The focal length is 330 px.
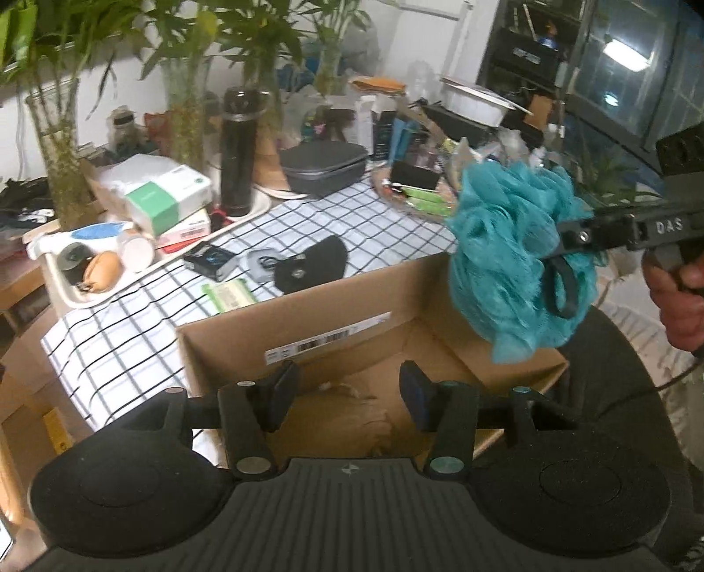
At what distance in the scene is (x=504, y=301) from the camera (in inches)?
6.74

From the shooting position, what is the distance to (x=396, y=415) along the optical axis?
355mm

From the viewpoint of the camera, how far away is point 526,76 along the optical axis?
102.0cm

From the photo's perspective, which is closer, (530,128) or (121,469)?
(121,469)

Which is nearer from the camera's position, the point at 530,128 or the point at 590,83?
the point at 530,128

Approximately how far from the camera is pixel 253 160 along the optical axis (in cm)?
53.9

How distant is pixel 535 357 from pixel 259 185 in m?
0.612

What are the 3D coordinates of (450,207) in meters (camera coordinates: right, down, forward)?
(0.250, -0.211, 0.761)

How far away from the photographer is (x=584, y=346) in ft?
0.959

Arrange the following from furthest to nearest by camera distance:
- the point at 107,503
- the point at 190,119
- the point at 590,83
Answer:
1. the point at 590,83
2. the point at 190,119
3. the point at 107,503

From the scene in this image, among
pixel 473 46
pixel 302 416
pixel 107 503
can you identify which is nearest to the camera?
pixel 107 503

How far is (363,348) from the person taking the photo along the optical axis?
346mm

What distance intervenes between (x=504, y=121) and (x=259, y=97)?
3.598 feet

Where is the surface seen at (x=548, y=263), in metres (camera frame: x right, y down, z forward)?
(0.112, -0.017, 0.159)

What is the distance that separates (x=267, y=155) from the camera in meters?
0.593

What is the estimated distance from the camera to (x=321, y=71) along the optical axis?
0.777m

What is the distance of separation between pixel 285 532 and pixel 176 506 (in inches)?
0.82

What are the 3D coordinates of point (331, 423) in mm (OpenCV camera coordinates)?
(-19, 143, 335)

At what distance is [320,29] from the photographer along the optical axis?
0.625 metres

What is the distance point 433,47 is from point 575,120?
1064 mm

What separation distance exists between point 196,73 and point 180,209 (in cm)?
26.4

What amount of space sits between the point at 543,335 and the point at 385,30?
159.7cm
